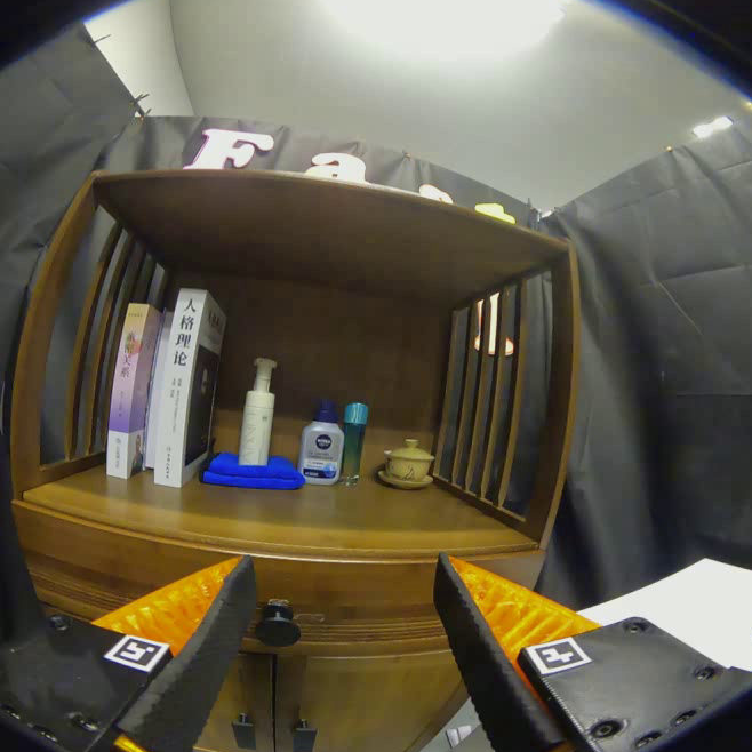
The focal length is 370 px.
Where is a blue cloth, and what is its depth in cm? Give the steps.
Pixel: (279, 477)
Opposite edges: (206, 468), (302, 474)
Apparent size = √((302 − 206)² + (474 − 468)²) = 96 px
Physical size ≈ 12.8 cm
Distance = focal length × physical size / apparent size = 370 × 12.8 / 96 = 49.3 cm
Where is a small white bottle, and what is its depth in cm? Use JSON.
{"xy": [258, 412], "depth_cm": 52.8}
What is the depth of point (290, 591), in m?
0.286
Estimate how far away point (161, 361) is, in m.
0.449
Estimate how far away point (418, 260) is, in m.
0.478
